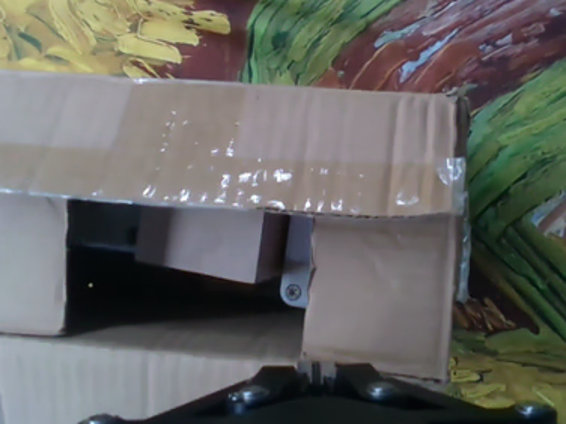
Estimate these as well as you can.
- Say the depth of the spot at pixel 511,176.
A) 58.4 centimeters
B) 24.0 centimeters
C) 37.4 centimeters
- C) 37.4 centimeters
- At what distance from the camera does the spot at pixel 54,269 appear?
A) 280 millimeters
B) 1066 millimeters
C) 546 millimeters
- A) 280 millimeters
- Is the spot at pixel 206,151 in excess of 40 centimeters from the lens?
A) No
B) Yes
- A) No
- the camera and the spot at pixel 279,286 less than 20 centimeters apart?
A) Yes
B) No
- B) No
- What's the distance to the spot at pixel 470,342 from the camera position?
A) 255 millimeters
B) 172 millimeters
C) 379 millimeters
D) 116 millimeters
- C) 379 millimeters
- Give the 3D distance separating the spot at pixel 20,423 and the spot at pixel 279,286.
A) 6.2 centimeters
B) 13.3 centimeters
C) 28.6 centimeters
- B) 13.3 centimeters
